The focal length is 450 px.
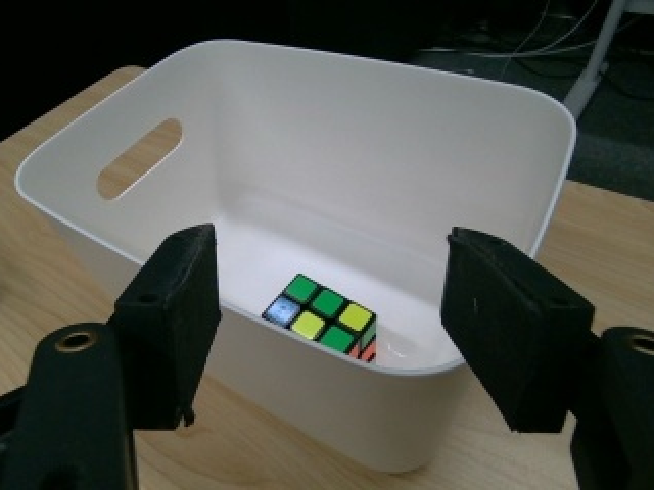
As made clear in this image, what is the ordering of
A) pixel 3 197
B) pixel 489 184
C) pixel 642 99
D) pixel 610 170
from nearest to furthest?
pixel 489 184, pixel 3 197, pixel 610 170, pixel 642 99

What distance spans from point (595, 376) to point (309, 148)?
0.289 m

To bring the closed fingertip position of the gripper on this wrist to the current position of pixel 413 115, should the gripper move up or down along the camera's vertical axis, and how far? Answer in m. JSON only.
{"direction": "up", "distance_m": 0.087}

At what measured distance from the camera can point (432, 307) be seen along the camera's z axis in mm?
322

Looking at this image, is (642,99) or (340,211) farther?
(642,99)

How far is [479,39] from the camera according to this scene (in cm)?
188.5

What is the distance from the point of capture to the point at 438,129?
27.5 centimetres

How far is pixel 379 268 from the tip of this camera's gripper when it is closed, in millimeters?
237

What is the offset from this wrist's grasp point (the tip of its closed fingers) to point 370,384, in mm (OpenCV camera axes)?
(14, 41, 39)

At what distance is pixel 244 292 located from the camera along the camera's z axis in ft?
1.125

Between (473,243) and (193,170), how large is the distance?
30.1cm

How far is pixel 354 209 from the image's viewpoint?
1.178 feet

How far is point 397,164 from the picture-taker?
0.308 metres

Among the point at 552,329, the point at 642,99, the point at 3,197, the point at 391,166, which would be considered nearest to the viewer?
the point at 552,329

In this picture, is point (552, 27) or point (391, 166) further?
point (552, 27)

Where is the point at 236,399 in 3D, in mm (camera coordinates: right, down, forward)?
(-61, 102, 291)

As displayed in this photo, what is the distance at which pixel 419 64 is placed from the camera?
5.982ft

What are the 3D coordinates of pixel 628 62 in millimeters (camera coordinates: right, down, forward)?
(1076, -656, 1662)

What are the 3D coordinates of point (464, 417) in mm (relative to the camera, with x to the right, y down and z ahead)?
(83, 104, 273)

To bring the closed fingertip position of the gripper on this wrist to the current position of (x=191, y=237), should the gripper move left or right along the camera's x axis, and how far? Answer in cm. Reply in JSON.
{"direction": "left", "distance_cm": 3.0}

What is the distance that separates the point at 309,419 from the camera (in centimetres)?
22.5

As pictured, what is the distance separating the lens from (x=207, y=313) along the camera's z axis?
0.092m

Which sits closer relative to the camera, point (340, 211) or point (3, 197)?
point (340, 211)

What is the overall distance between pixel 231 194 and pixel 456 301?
1.057 feet

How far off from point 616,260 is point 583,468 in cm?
31.9

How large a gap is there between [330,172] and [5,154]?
43.2cm

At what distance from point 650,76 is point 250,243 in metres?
1.788
